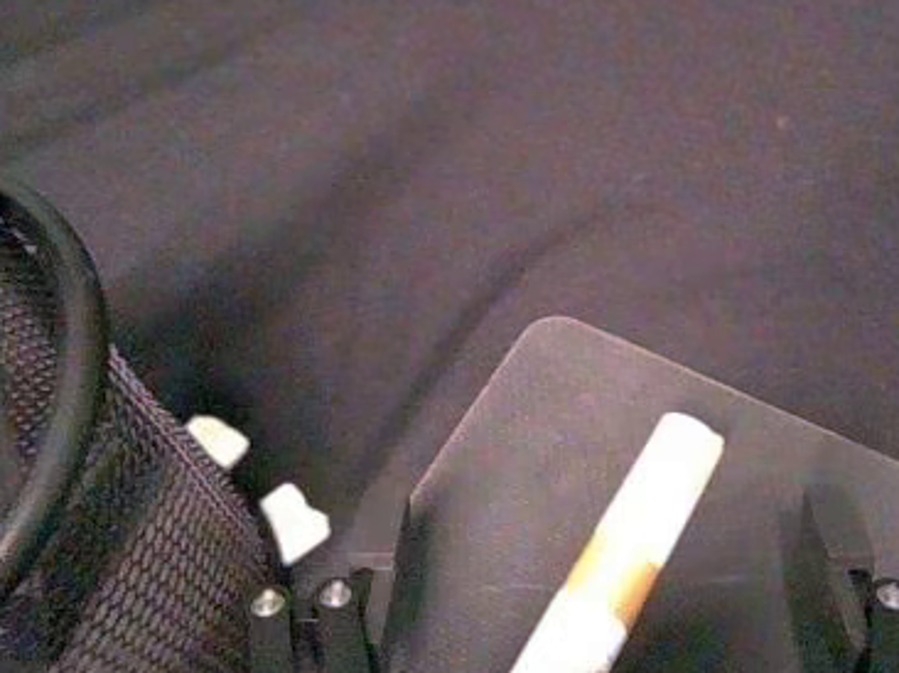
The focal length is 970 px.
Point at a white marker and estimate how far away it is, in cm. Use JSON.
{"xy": [630, 568], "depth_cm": 18.8}
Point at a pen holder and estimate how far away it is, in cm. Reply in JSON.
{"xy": [148, 602], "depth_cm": 15.5}
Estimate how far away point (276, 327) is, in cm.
23.4
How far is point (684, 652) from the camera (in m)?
0.183
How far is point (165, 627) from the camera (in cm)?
15.8
